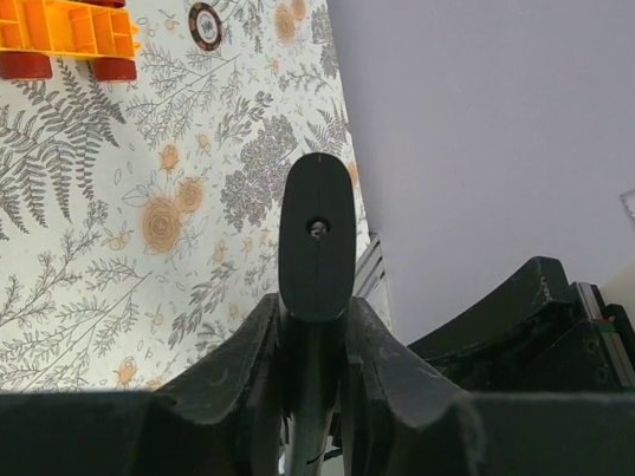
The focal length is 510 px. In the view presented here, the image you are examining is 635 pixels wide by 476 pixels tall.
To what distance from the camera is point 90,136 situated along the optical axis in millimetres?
355

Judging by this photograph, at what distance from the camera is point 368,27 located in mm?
659

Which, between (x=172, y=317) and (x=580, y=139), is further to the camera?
(x=580, y=139)

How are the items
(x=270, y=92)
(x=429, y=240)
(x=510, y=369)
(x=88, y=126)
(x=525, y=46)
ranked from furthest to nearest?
(x=429, y=240), (x=525, y=46), (x=270, y=92), (x=88, y=126), (x=510, y=369)

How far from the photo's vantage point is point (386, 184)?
2.524ft

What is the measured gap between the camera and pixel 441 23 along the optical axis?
24.41 inches

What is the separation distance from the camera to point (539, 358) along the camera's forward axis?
185 mm

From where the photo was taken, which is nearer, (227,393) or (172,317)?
(227,393)

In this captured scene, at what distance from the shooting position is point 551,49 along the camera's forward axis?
58.3cm

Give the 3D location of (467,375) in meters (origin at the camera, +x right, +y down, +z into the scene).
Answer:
(0.058, 0.053, 0.194)

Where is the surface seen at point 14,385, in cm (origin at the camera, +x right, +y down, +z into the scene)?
(-18.8, 9.2, 31.5)

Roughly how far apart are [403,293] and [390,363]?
2.590 feet

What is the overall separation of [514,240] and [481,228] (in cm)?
4.9

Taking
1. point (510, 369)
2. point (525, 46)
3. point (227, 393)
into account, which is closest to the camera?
point (227, 393)

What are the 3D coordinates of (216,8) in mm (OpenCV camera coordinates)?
(-91, -208, 463)

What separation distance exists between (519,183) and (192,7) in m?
0.47

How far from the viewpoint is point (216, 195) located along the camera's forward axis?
1.559 ft

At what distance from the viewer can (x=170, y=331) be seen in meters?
0.43

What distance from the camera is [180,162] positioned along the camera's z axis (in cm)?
43.2

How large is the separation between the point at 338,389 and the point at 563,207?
648 mm

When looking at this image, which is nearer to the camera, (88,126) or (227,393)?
(227,393)

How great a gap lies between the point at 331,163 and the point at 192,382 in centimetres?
4.9

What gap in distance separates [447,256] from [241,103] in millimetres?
431
